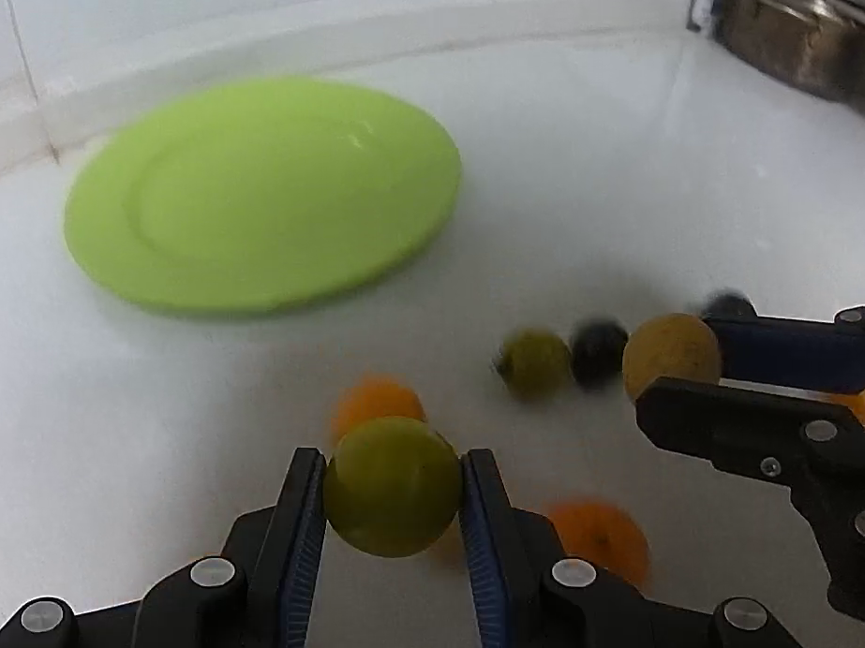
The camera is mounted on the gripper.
The green plate at [249, 197] would fall on which page of a book spread, left or right, if the image is printed as-is?
Answer:
left
If I push the green plate at [249, 197] from its right side, will it move away from the centre or toward the centre of the photo?
Answer:
away from the centre
Using pixel coordinates with the origin at the top-left corner, does the small orange at [593, 531] have a larger x value than the pale round fruit at [390, 476]?
Answer:
yes
Going left to right through the image, is the pale round fruit at [390, 476] the first of the pale round fruit at [390, 476] and the small orange at [593, 531] you would count?
Answer:
yes
